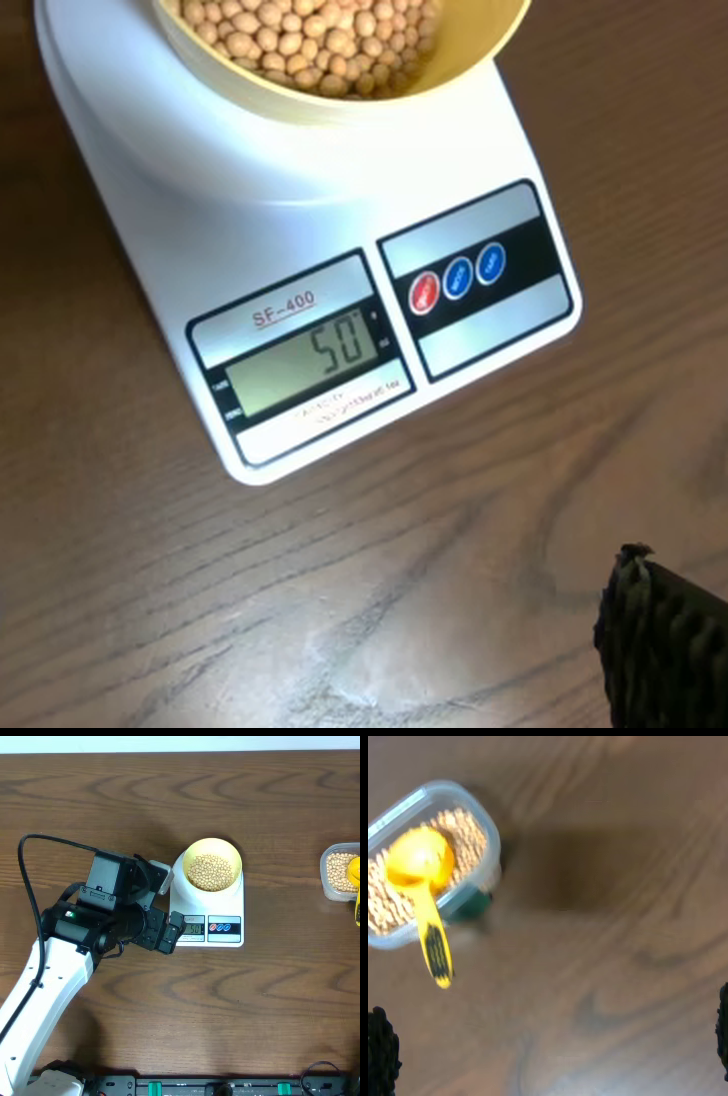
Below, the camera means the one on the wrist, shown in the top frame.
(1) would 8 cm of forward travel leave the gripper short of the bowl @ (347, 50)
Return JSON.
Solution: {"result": true}
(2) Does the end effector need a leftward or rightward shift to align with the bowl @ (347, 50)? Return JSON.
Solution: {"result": "right"}
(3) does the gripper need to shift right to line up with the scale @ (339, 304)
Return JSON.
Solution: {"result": true}
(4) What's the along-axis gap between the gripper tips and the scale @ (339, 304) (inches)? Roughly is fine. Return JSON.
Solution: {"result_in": 6}
